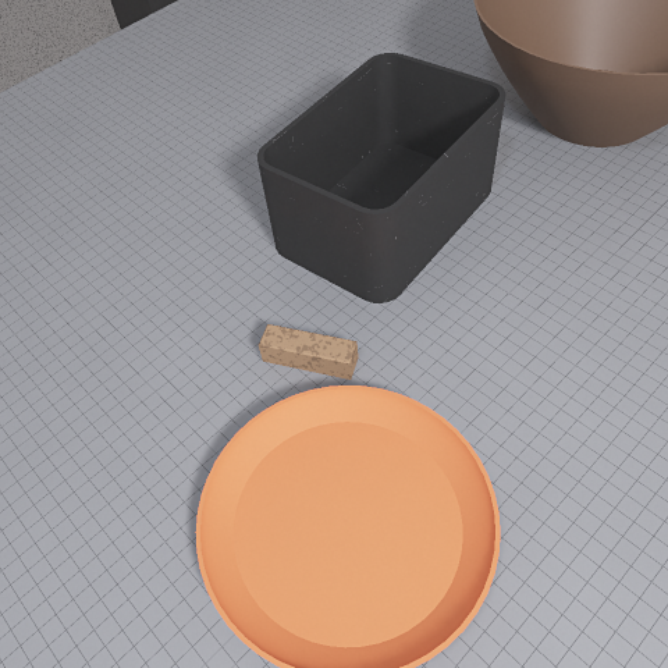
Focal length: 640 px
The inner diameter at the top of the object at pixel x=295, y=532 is 128 mm.
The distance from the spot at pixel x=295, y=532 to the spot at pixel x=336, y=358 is 89 mm.
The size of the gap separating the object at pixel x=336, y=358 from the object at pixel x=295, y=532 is 12 mm.
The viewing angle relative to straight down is 37 degrees.
